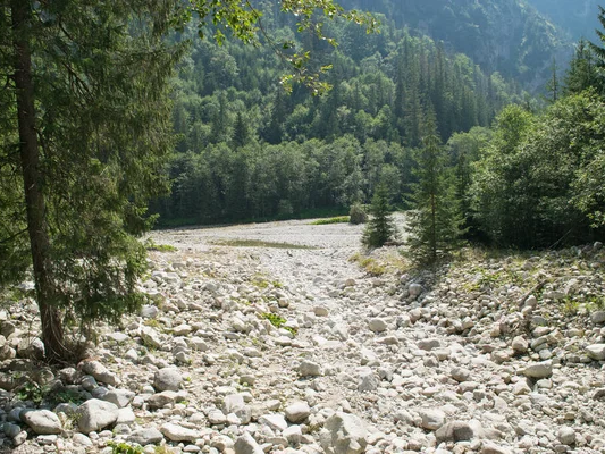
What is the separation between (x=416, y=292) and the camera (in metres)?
15.8

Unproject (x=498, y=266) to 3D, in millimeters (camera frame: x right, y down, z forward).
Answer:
(6665, 1331, 15787)

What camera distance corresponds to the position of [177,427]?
6.01m

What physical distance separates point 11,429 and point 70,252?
7.15ft

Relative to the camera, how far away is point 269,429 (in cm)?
646

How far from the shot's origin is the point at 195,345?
9.16m

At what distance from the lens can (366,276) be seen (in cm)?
2056

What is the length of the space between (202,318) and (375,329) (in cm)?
442

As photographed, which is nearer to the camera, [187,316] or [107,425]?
[107,425]

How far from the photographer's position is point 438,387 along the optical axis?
8261 millimetres

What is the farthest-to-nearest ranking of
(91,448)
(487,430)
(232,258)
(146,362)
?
1. (232,258)
2. (146,362)
3. (487,430)
4. (91,448)

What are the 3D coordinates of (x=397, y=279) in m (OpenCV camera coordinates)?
(3.74, 2.07, 18.32)

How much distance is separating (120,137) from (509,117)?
146 feet

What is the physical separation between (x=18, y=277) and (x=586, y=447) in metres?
7.93

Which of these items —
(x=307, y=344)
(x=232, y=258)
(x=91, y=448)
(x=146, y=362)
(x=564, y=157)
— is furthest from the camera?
(x=232, y=258)

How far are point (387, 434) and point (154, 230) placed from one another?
73681 mm

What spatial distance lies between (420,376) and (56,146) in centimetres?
727

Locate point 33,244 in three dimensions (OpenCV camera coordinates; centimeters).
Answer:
(-362, 24, 643)

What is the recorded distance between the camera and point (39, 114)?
690cm

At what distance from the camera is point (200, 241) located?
4615 centimetres

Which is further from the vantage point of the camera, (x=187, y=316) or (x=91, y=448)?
(x=187, y=316)

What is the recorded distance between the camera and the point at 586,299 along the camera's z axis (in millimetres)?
10710

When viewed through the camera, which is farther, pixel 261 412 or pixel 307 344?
pixel 307 344
